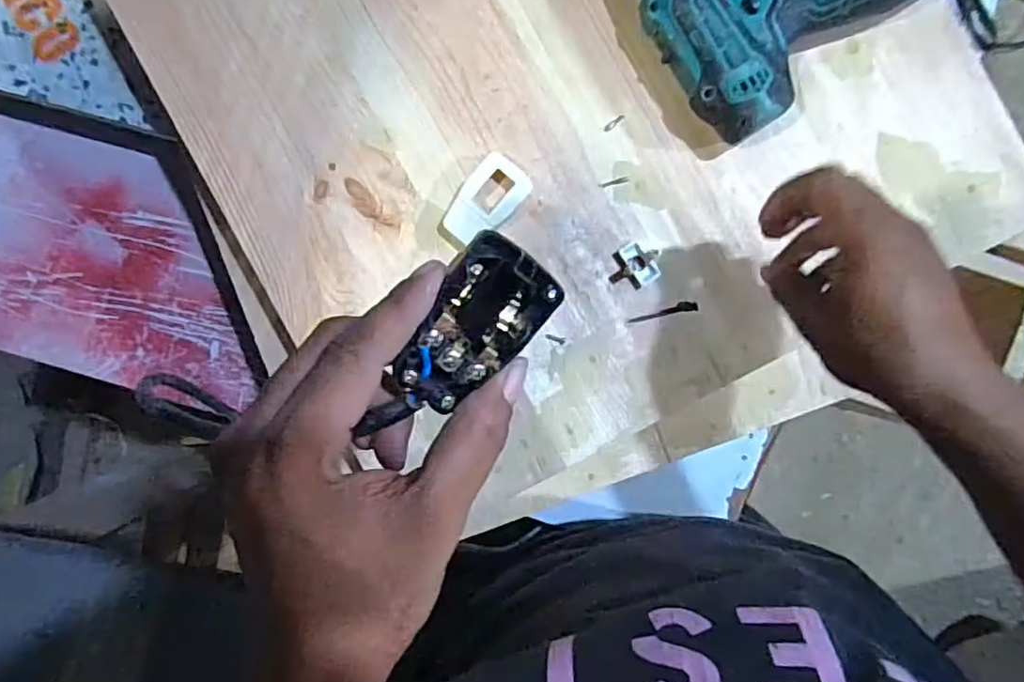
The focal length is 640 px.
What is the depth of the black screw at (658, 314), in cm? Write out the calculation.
Edges: (627, 319), (698, 305)
Real span ~ 5.1 cm
Apparent span = sqrt((698 - 627)**2 + (319 - 305)**2) = 72 px
Distance = focal length * real span / apparent span = 640 * 5.1 / 72 = 45.3 cm
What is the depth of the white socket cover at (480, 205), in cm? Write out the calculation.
Edges: (516, 165), (450, 241)
Real span ~ 7.1 cm
Apparent span = sqrt((516 - 450)**2 + (241 - 165)**2) = 101 px
Distance = focal length * real span / apparent span = 640 * 7.1 / 101 = 45.0 cm
